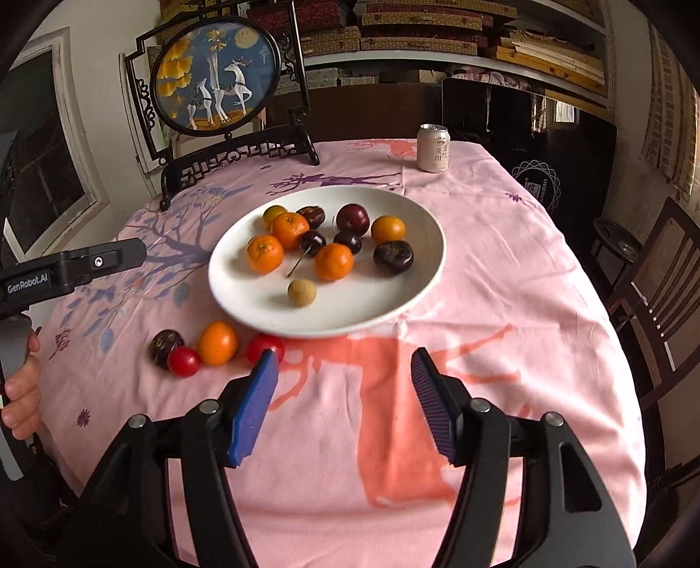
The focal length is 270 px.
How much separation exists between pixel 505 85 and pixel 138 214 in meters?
1.514

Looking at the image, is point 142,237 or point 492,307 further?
point 142,237

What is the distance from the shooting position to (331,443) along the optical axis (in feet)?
0.538

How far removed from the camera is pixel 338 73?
1.005 m

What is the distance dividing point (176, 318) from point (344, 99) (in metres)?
1.176

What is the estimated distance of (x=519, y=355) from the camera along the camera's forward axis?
0.188m

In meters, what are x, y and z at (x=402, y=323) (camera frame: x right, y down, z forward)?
(0.048, 0.033, 0.229)

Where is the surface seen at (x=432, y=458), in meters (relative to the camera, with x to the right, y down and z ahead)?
(0.057, 0.116, 0.146)

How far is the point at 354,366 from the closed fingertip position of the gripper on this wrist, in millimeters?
84

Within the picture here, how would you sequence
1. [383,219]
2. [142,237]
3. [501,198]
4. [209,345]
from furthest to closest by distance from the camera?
[142,237] > [501,198] > [383,219] > [209,345]

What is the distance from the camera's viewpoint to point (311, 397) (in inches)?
7.54

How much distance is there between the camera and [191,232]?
0.396m

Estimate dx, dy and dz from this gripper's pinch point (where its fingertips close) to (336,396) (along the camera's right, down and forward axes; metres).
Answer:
(-0.009, 0.047, 0.061)

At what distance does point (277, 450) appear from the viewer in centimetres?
16.1

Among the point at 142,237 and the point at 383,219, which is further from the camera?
the point at 142,237

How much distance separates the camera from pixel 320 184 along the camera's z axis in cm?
44.9

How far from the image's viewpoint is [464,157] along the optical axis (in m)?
0.524

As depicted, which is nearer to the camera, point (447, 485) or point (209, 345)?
point (447, 485)

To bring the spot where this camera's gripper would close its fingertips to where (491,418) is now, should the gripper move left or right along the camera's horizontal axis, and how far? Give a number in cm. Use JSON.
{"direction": "right", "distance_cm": 4.2}

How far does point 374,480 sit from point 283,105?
1408 mm

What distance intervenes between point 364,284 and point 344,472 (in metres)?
0.172

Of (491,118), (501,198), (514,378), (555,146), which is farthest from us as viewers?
(555,146)

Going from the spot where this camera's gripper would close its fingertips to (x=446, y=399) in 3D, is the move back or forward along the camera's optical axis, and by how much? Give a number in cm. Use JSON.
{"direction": "back", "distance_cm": 5.1}

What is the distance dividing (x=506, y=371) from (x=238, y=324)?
0.804 ft

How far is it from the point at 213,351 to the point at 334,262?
0.136m

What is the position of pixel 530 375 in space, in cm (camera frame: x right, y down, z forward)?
(14.8, 7.3, 17.1)

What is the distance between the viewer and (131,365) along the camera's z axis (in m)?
0.213
